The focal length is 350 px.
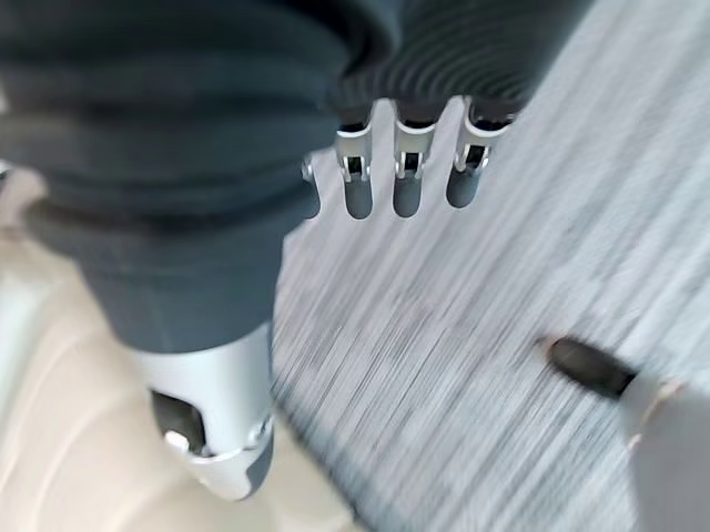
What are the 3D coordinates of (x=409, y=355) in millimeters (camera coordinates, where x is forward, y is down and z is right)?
(669, 138, 132)

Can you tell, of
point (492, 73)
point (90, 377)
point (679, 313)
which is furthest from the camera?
point (90, 377)

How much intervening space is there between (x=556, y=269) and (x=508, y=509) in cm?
38.5

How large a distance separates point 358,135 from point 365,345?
2.010ft

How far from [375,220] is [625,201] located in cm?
41.6

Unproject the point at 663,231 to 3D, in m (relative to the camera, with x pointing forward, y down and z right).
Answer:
(0.505, -0.075, 0.464)

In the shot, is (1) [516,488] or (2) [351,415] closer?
(1) [516,488]

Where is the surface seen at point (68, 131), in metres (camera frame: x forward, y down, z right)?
(0.038, -0.017, -0.030)

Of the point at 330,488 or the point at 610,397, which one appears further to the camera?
the point at 330,488

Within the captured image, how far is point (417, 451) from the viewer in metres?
0.635

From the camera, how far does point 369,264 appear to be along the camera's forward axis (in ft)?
2.438

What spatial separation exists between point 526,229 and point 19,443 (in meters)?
1.032

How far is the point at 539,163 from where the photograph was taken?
599mm

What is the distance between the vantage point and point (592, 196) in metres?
0.555

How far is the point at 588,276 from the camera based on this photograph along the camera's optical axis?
0.544 meters

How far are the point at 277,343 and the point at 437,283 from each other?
16.02 inches

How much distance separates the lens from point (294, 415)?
0.784 m

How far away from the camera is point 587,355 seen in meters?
0.523

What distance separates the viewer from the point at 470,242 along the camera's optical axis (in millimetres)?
640

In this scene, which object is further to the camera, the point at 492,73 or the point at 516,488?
the point at 516,488

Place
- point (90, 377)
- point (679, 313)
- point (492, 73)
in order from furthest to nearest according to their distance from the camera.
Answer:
point (90, 377)
point (679, 313)
point (492, 73)

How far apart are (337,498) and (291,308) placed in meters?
0.402

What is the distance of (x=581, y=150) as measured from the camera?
1.874 feet
